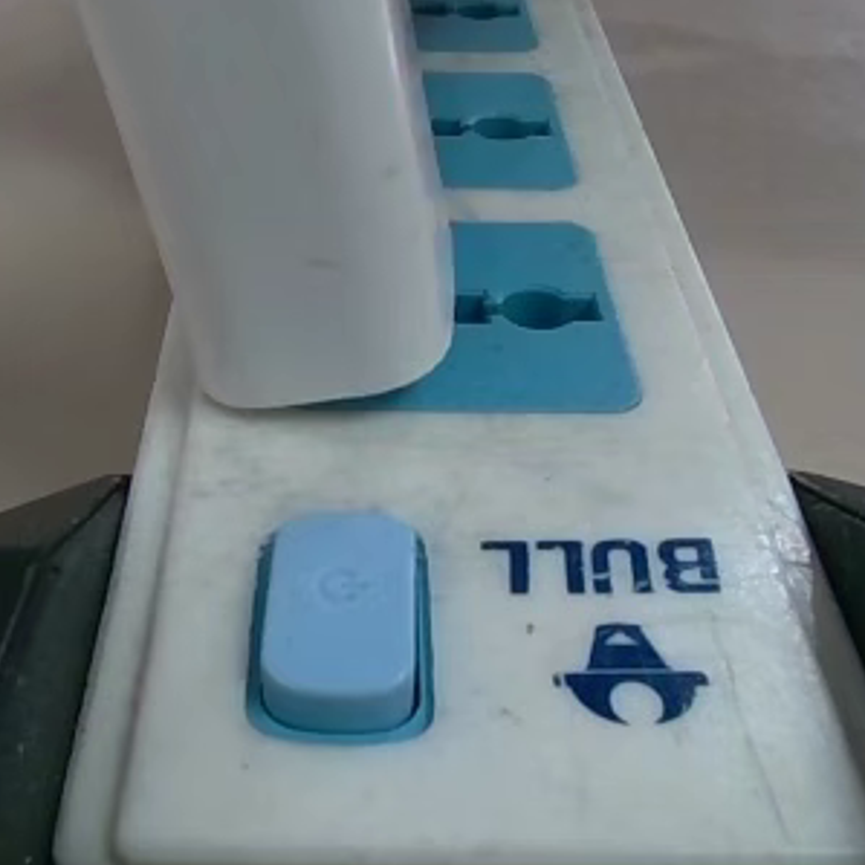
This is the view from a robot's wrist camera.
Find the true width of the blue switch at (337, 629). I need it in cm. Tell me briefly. The width of the blue switch at (337, 629) is 1.2cm.
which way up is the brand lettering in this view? the lettering is upside down.
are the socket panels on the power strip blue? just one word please yes
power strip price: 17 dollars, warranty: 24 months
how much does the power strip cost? the power strip costs 17 dollars.
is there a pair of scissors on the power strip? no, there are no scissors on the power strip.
